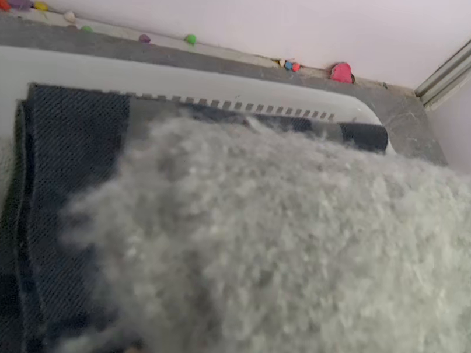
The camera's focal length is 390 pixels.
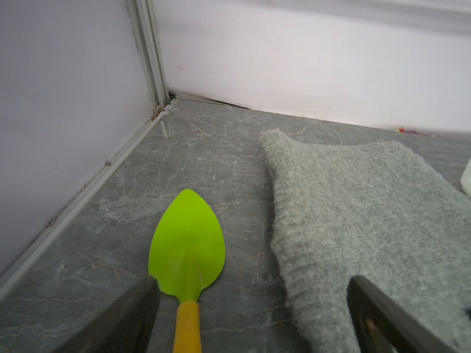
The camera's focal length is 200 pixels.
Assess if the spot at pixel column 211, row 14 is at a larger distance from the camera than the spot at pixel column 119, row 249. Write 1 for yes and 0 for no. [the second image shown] 1
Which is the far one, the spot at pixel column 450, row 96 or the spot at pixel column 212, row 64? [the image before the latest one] The spot at pixel column 450, row 96.
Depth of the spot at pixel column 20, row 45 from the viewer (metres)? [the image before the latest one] 0.382 meters.
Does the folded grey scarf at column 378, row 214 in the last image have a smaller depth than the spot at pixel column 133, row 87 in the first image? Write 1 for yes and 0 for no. 1
